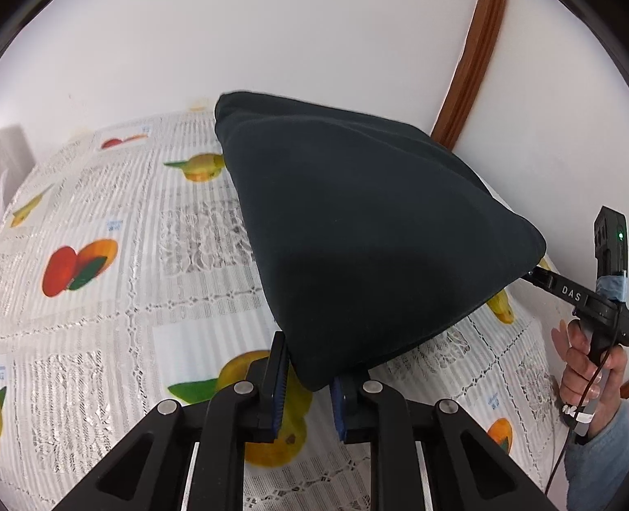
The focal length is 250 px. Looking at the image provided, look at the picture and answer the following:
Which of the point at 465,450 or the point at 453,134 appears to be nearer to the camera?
the point at 465,450

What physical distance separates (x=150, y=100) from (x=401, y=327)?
1.634 ft

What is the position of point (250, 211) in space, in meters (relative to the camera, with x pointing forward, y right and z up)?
(0.150, -0.039, 0.028)

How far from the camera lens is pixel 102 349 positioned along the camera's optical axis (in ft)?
0.331

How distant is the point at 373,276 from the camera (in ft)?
0.386

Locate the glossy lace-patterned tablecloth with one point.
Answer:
(106,343)

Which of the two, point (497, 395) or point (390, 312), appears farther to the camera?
point (497, 395)

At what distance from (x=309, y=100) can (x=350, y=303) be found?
1.579 ft

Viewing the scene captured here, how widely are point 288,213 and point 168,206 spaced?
12.5 cm

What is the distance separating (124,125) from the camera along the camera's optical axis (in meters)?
0.302

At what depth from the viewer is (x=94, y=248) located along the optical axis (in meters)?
0.144

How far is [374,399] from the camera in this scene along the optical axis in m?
0.069

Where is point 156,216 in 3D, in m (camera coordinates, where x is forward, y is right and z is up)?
(0.180, -0.132, 0.035)

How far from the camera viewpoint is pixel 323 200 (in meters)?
0.145

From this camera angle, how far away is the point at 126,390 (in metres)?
0.092

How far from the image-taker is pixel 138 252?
6.00 inches

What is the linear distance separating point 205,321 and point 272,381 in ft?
0.241

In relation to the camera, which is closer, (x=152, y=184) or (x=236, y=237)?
(x=236, y=237)
